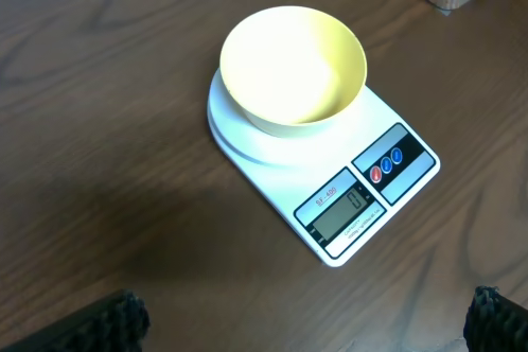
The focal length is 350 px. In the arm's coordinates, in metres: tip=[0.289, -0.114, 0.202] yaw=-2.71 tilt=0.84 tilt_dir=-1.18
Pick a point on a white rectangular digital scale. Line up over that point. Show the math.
White rectangular digital scale: at (338, 178)
Spot straight below the gripper: (295, 325)
Offset right in the picture ≈ 0.035 m
Offset up in the picture ≈ 0.124 m
Picture right, in the arm's axes = (cos(yaw), sin(yaw)) = (cos(-2.71), sin(-2.71)) = (-0.908, -0.418)
Picture up, in the arm's axes = (-sin(yaw), cos(yaw)) = (0.418, -0.908)
Move = offset right × picture right + offset up × picture up = 0.035 × (-0.908, -0.418) + 0.124 × (0.418, -0.908) = (0.020, -0.127) m
Target = tip + move = (0.289, -0.114) + (0.020, -0.127) = (0.309, -0.241) m
Distance to move = √(0.020² + (-0.127)²) = 0.129 m
Lined up already (within 0.02 m)? 0.129 ≥ 0.02, so no
